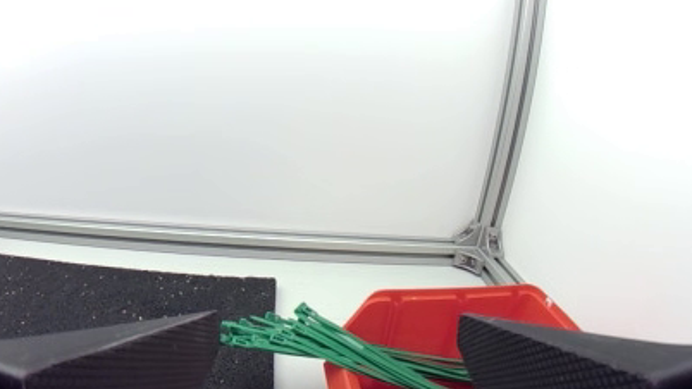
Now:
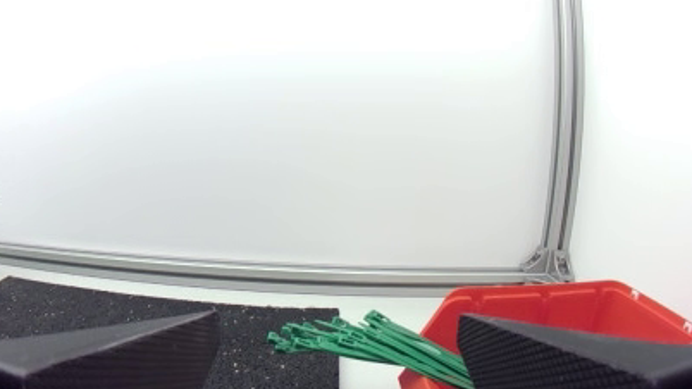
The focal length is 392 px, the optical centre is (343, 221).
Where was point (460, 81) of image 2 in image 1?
[408, 58]
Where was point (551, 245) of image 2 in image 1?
[485, 221]
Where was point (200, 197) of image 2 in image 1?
[145, 163]
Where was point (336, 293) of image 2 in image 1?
[274, 258]
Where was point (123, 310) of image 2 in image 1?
[77, 283]
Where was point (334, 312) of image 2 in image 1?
[271, 283]
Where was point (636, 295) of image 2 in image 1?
[549, 303]
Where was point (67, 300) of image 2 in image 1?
[25, 274]
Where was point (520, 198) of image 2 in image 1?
[458, 174]
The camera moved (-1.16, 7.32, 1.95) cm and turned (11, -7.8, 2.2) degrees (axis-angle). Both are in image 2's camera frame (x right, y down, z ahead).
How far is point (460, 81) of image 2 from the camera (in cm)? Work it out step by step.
Same point in image 1: (408, 58)
Lens distortion: too large to triangulate
Depth ≈ 58.3 cm
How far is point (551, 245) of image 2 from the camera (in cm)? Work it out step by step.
Same point in image 1: (485, 221)
Lens distortion: too large to triangulate
Depth ≈ 60.5 cm
